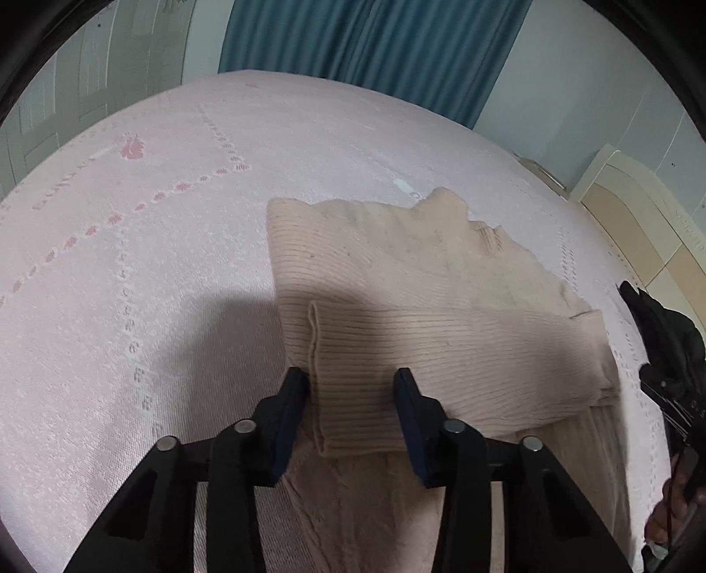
**Question:** What's farther from the viewpoint: the point at (453, 207) or the point at (334, 323)? Tell me briefly.
**Answer:** It would be the point at (453, 207).

**Question:** What's farther from the viewpoint: the point at (375, 406) or the point at (550, 124)? Tell me briefly.
**Answer:** It would be the point at (550, 124).

**Question:** What's farther from the viewpoint: the point at (357, 96) or the point at (344, 184)? Tell me briefly.
**Answer:** It would be the point at (357, 96).

**Question:** Is distance camera to the point at (403, 497) smaller than 6 inches? (Y/N)
**Answer:** Y

